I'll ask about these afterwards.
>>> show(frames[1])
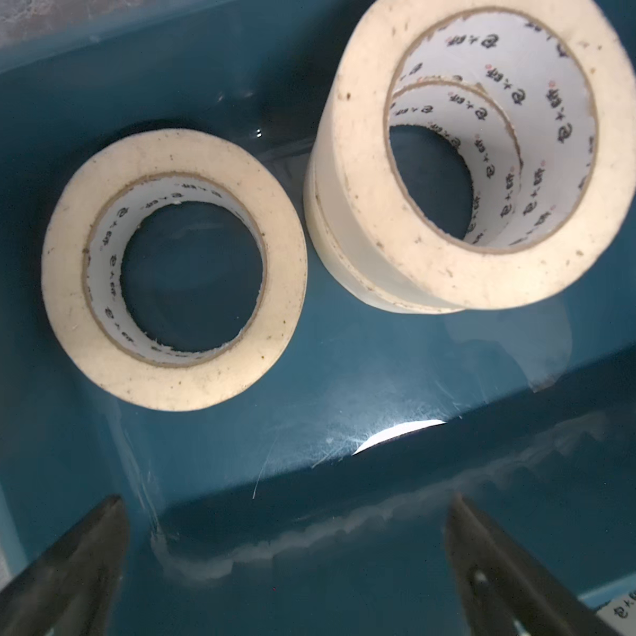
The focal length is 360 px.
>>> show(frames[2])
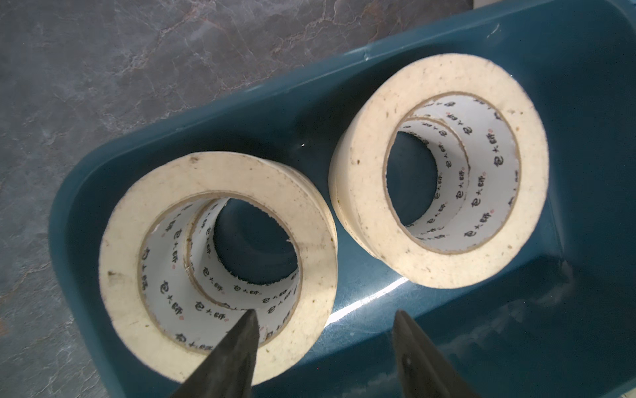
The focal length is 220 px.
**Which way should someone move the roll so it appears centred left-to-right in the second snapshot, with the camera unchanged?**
Left

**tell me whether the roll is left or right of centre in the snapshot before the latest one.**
Left

